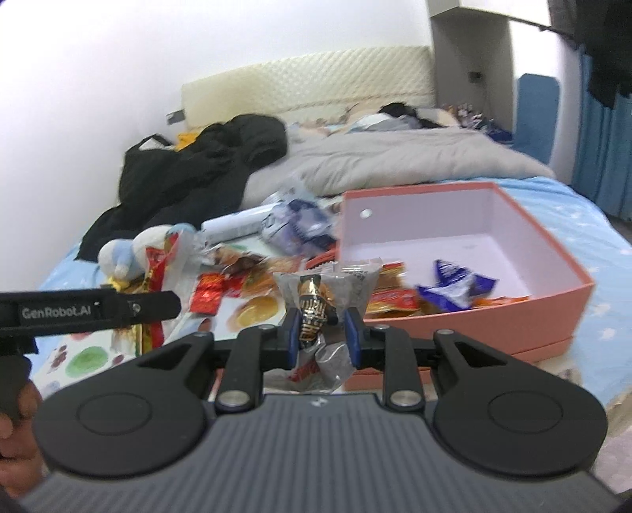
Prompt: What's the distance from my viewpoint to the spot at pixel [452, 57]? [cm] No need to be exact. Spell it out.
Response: one hundred sixty-two centimetres

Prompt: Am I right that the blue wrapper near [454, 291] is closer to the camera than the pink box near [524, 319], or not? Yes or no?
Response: no

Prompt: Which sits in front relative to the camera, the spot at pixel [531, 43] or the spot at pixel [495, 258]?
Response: the spot at pixel [495, 258]

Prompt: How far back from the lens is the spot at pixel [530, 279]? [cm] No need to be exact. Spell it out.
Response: thirty-seven centimetres

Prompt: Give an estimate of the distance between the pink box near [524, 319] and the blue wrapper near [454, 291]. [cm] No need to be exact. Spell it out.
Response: twelve centimetres

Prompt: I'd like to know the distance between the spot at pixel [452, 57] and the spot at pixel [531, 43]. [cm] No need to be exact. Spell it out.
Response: sixty-three centimetres

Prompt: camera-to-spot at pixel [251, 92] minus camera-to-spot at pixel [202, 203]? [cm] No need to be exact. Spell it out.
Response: one hundred two centimetres

